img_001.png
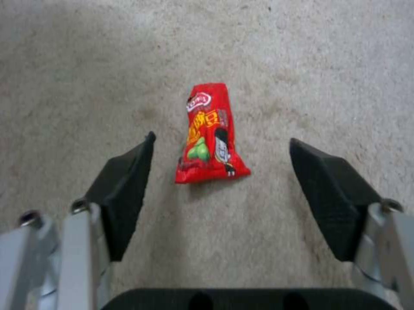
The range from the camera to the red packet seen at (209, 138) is 141 millimeters.
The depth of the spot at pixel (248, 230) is 139 millimeters.
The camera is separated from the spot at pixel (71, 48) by 203 millimeters.
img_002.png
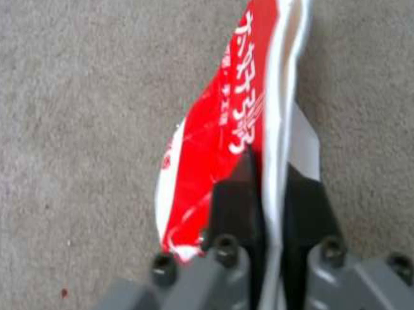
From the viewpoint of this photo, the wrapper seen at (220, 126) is 153 millimeters away.
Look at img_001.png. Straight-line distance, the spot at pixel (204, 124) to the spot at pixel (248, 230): 61 millimeters.
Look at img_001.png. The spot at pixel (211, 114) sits 148 millimeters from the camera.
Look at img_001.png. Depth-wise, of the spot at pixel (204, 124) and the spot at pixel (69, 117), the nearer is the spot at pixel (204, 124).
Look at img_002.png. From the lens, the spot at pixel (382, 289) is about 68 millimeters away.
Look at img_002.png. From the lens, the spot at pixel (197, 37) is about 197 millimeters away.
